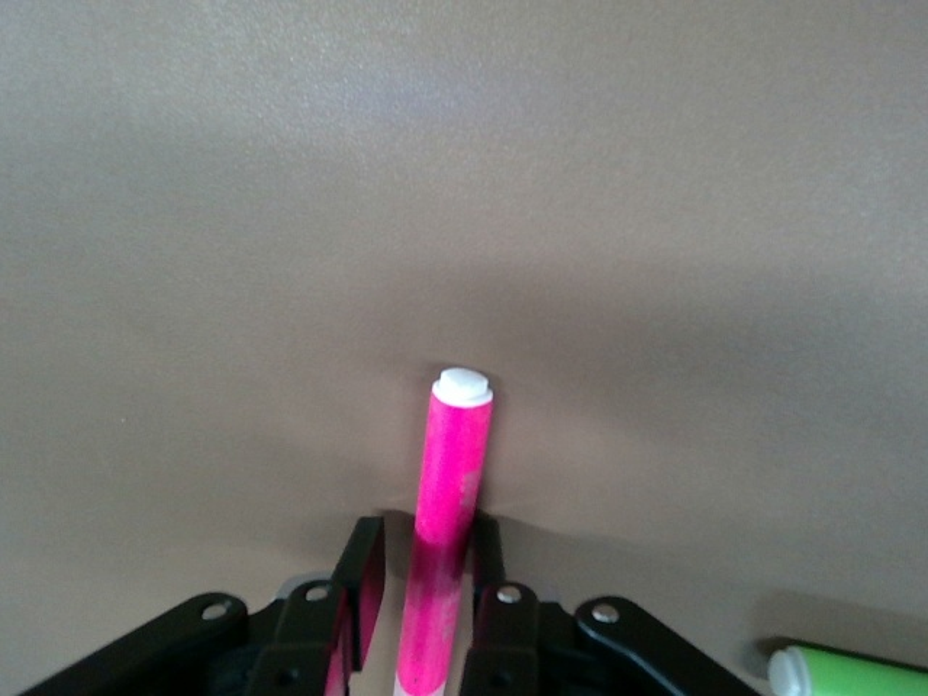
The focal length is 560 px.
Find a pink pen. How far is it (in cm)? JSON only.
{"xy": [461, 398], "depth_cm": 13.8}
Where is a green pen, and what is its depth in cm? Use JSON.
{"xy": [801, 670], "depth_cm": 15.0}
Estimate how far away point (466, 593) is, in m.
0.165
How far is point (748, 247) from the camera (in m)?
0.131
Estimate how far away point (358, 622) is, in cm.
13.0
